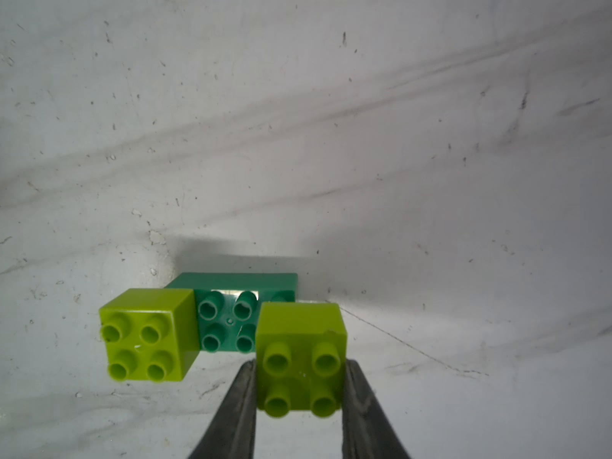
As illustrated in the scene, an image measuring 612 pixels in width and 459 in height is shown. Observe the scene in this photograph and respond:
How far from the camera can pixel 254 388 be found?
8.4cm

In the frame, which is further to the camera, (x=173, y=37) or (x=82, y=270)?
(x=82, y=270)

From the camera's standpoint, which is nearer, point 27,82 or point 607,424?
point 27,82

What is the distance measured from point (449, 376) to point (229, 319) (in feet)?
0.41

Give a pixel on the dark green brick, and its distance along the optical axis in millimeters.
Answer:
(221, 330), 120 millimeters

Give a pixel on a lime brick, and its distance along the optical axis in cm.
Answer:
[300,334], 8.5 cm

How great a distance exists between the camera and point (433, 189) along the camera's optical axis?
12.5cm

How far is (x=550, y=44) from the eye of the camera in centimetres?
11.2

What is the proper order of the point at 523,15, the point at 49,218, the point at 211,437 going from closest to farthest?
the point at 211,437 < the point at 523,15 < the point at 49,218

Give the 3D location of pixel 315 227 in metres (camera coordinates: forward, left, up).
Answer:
(0.131, -0.005, 0.001)

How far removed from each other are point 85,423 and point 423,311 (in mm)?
216

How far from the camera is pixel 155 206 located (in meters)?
0.13

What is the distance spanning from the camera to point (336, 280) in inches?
5.36

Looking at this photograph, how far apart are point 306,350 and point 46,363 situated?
0.17 m

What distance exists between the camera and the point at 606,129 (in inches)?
4.64

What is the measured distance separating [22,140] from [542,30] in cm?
24.9

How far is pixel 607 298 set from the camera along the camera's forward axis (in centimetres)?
13.2

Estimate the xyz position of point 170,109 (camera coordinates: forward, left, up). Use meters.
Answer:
(0.123, 0.065, 0.054)

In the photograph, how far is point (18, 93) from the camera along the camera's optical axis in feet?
0.41
